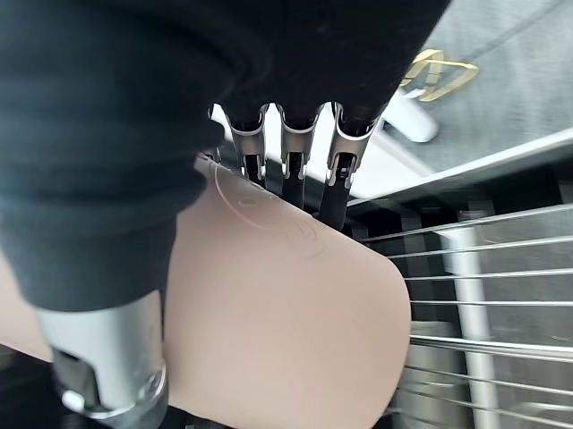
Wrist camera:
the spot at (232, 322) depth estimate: 9.0 centimetres
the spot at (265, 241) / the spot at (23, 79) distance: 7.0 centimetres
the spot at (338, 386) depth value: 9.6 centimetres
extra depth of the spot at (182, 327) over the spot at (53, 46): 5.1 centimetres
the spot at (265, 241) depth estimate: 9.6 centimetres
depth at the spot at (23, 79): 3.9 centimetres
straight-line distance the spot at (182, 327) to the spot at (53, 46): 7.4 centimetres
